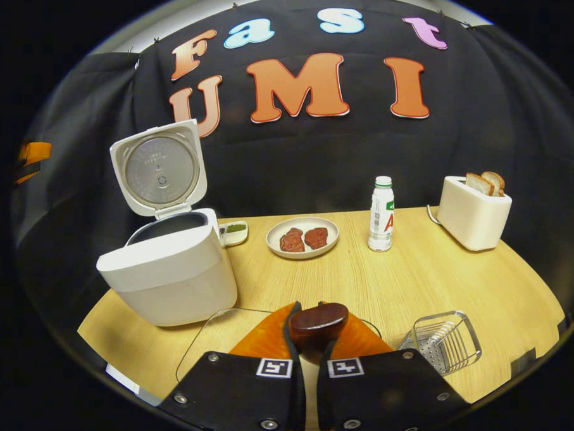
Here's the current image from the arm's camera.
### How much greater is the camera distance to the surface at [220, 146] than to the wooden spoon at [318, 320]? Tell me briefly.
About 0.628 m.

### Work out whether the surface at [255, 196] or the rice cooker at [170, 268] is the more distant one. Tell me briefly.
I'd go with the surface at [255, 196].

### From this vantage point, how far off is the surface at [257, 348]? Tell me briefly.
Looks like 0.084 m.

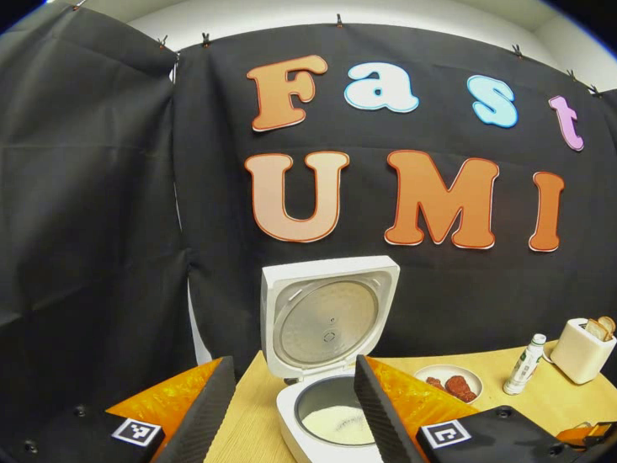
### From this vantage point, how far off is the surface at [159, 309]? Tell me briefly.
Looks like 0.708 m.

